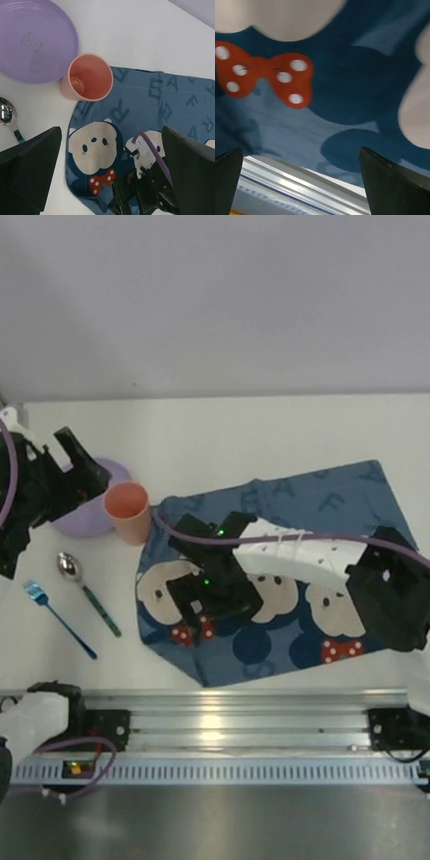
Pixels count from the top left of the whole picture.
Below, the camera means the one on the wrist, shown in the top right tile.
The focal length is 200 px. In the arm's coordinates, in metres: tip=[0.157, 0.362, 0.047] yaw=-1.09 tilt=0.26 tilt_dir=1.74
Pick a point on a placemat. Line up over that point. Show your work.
Placemat: at (310, 120)
Where the gripper would land: (309, 121)
Offset right in the image ≈ 0.001 m
Offset up in the image ≈ 0.002 m
Image right, in the arm's axes = (cos(yaw), sin(yaw)) = (cos(-1.09), sin(-1.09)) = (0.462, -0.887)
Image up, in the arm's axes = (-sin(yaw), cos(yaw)) = (0.887, 0.462)
Move = offset right × image right + offset up × image up = 0.001 × (0.462, -0.887) + 0.002 × (0.887, 0.462) = (0.002, 0.000) m
Goal = tip + move = (0.157, 0.362) + (0.002, 0.000) = (0.159, 0.362) m
Length of the move = √(0.002² + 0.000²) = 0.002 m
Lined up before the move (within 0.02 m)? 0.002 < 0.02, so yes
